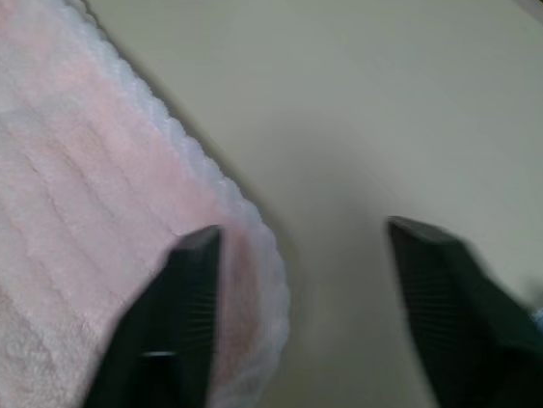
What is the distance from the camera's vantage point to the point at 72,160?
0.135 metres

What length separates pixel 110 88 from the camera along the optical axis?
0.499 feet

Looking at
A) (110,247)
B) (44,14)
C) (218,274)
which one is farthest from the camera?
(44,14)

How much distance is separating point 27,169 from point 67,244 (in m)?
0.034

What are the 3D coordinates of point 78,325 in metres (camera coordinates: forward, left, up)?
(0.109, 0.057, -0.036)

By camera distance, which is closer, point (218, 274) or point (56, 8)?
point (218, 274)

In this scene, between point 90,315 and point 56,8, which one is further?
point 56,8

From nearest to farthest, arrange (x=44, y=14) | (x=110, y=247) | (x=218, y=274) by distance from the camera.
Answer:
(x=218, y=274) → (x=110, y=247) → (x=44, y=14)

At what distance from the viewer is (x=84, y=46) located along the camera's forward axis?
6.39 inches

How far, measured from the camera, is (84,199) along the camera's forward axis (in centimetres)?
12.7

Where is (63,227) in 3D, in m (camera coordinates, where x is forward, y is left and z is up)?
(0.122, 0.068, -0.008)

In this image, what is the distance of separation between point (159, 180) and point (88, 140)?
0.035 m

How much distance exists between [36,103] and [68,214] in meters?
0.055

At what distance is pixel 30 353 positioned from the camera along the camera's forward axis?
0.104 metres

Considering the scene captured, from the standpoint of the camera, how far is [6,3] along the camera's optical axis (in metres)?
0.168

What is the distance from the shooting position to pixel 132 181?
0.131 metres

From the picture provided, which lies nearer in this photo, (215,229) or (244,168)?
(215,229)

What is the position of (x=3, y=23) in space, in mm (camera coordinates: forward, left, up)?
(164, 116, 78)

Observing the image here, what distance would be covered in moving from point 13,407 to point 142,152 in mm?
85

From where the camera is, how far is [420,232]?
8.7 cm

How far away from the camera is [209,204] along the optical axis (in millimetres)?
122

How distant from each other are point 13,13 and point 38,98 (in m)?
0.050

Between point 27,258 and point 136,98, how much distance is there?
7.1cm
